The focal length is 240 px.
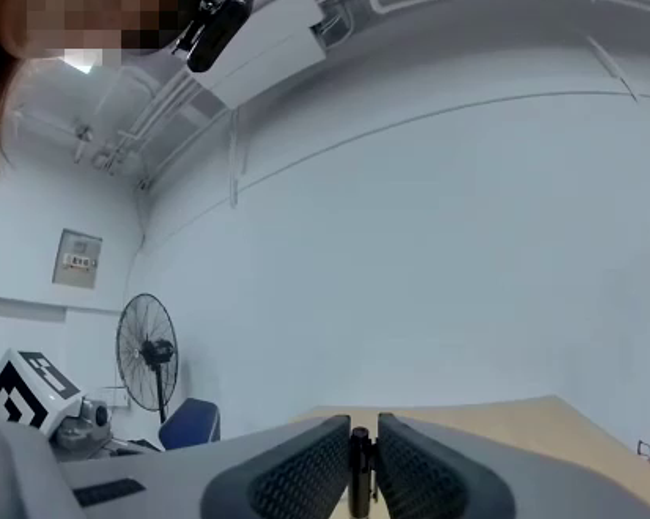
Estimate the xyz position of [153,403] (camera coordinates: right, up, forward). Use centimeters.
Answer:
(-118.9, -89.6, 127.4)

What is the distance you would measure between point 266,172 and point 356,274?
98.7cm

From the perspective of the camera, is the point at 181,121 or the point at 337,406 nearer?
the point at 337,406

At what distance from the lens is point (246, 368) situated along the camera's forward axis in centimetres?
123.5

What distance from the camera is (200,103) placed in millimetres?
1991

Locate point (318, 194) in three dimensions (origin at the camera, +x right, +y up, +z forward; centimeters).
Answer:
(-3.7, 34.8, 127.8)

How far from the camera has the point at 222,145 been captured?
2012 mm

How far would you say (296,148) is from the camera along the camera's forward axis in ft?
4.904

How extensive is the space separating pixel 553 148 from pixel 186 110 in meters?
2.692

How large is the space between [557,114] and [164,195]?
128.93 inches

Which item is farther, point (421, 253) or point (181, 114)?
point (181, 114)

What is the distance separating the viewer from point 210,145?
84.73 inches

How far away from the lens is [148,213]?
2.593m

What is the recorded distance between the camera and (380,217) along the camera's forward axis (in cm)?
105.8

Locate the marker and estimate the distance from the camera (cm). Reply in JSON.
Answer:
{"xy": [359, 494], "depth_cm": 7.9}

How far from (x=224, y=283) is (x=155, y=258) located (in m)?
1.250

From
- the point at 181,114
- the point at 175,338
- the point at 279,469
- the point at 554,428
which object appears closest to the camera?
the point at 279,469

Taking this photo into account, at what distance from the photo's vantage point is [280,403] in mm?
1072
